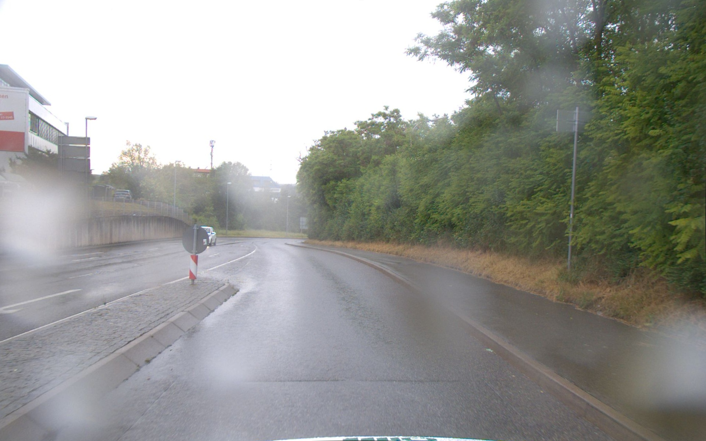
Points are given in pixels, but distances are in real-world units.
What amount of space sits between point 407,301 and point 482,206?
7.57m

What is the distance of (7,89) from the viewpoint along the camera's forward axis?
186 feet

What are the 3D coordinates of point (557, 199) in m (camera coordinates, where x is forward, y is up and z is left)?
(13.58, 0.38, -4.55)

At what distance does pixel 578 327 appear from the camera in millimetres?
8163

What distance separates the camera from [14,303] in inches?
451

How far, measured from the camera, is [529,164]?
15.5 m

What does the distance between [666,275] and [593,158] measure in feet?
9.63

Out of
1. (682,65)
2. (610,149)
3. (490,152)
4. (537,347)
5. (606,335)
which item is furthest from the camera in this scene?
(490,152)

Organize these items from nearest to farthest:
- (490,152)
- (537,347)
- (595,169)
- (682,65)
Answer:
(537,347) < (682,65) < (595,169) < (490,152)

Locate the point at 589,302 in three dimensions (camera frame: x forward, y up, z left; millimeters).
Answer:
(10253, -1412, -3993)

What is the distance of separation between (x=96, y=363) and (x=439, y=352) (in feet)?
12.5

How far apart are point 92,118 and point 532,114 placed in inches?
1158

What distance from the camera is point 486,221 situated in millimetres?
18921

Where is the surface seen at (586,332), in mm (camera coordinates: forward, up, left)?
(7780, -1441, -2988)

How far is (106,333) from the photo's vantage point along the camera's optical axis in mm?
7200

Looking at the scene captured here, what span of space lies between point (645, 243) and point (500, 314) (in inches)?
94.6

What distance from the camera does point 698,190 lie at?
340 inches

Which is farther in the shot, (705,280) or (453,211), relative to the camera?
(453,211)

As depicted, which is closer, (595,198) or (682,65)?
(682,65)

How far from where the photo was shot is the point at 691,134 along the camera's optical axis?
25.9 ft

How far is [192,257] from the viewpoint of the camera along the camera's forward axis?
13.0 metres

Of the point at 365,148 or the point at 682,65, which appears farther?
the point at 365,148

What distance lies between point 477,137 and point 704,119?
14794 mm
